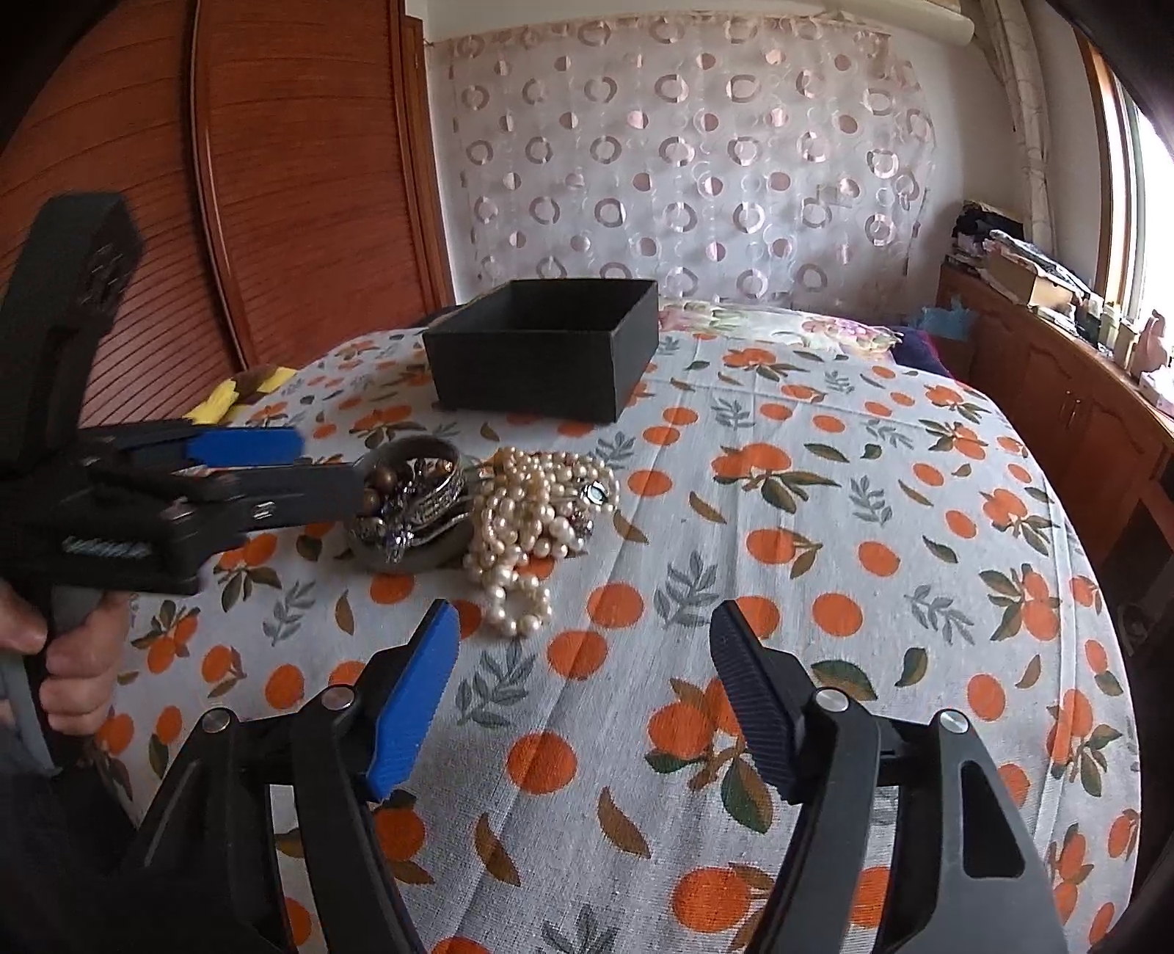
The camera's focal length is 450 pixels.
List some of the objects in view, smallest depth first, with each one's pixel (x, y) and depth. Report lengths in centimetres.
1. pearl necklace: [538, 505], 17.1 cm
2. gray round bowl: [456, 541], 18.3 cm
3. black open box: [578, 349], 23.5 cm
4. floral pillow: [809, 331], 109.8 cm
5. blue plastic bag: [954, 323], 122.0 cm
6. cardboard box: [957, 356], 125.7 cm

